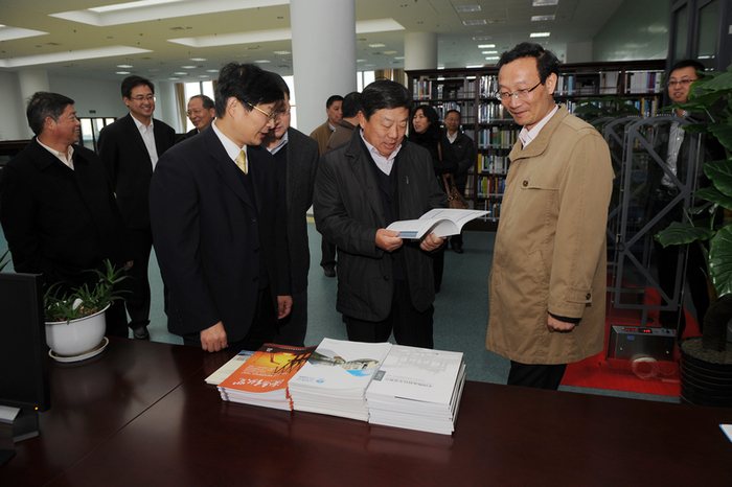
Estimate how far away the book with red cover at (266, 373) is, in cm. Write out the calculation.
Endpoints: (221, 398), (314, 347)
Physical size: about 28.3 cm
Apparent size = sqrt((314 - 221)^2 + (398 - 347)^2) = 106 px
Focal length: about 480 px
Distance = focal length * physical size / apparent size = 480 * 28.3 / 106 = 128.2 cm
